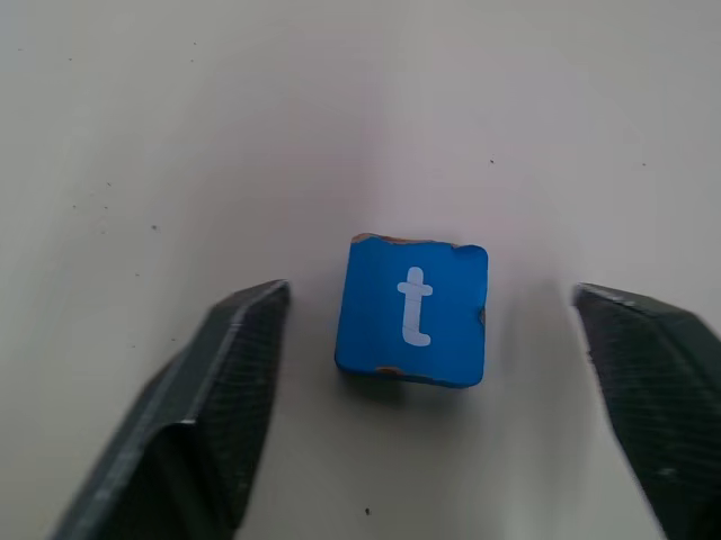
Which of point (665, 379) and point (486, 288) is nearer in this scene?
point (665, 379)

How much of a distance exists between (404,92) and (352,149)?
25mm

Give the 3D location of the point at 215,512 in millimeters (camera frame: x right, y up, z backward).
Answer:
(-21, -37, -66)

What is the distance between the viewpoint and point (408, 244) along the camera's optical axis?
0.330ft

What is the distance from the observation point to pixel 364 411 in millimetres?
99

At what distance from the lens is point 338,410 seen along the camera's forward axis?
0.098 metres

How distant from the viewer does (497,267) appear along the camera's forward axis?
111mm

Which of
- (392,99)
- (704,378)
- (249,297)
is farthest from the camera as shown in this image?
(392,99)

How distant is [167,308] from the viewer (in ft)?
0.355

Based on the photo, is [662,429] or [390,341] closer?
[662,429]

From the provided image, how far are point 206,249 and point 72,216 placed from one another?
38 millimetres

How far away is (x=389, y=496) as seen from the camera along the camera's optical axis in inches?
3.63

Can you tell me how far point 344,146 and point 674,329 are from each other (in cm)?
8.9

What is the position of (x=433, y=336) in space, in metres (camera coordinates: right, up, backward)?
(0.016, -0.014, -0.094)

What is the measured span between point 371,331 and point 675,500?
0.186ft

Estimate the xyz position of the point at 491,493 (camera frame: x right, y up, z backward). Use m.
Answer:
(0.029, -0.048, -0.094)

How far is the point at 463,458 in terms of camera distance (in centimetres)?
9.7

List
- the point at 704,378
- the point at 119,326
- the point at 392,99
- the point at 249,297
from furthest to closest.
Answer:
the point at 392,99 > the point at 119,326 > the point at 249,297 > the point at 704,378

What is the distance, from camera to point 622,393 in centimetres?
7.9

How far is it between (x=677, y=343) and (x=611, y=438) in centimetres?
4.3

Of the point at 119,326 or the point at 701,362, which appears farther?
the point at 119,326

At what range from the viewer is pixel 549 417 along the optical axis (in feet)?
0.326
